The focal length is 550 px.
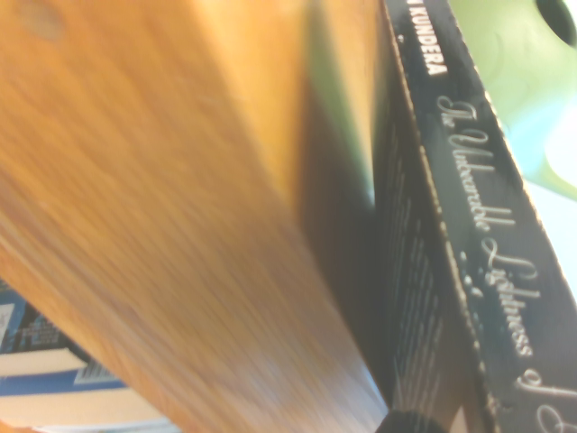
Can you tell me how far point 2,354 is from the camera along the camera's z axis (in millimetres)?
294

